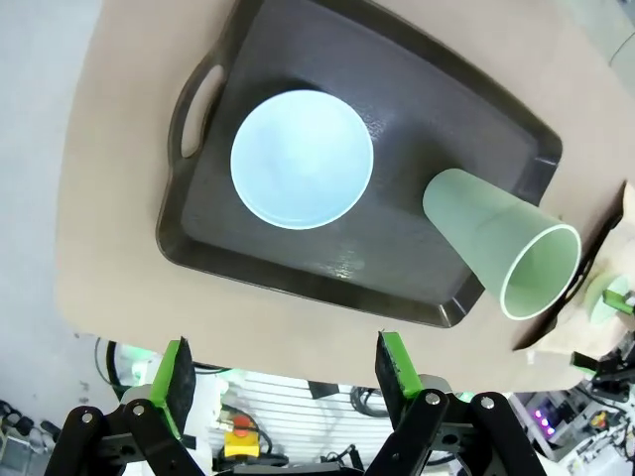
1. Along the viewing direction, how far away is the point at column 109, row 302, in cm? Leave out the unit.
37.1
2. Which of the point at column 470, row 376 or the point at column 569, row 415 is the shorter distance from the camera?
point at column 470, row 376
3. From the camera, how far is the point at column 134, row 157, in cm? Leave out the unit.
30.2
4. Say the depth of the point at column 314, row 412. Answer in cm. Leave out the unit.
75.9
5. How far away from the viewer does the point at column 238, row 324 sit, in cm? Leave out the unit.
41.7
6. Distance between the point at column 134, row 157 and the point at column 314, row 412 please
Answer in cm. Leave out the unit.
67.2
7. Checking: how far is the point at column 304, row 309 from my camera right now, in cm? Leave out the unit.
42.4
